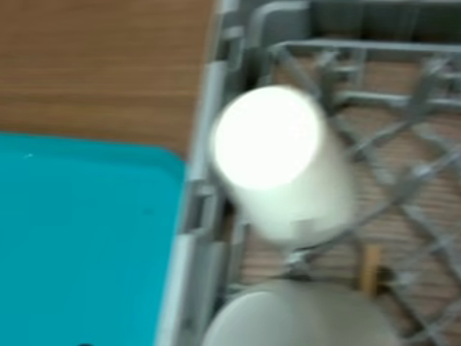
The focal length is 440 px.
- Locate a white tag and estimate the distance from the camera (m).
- no white tag in view
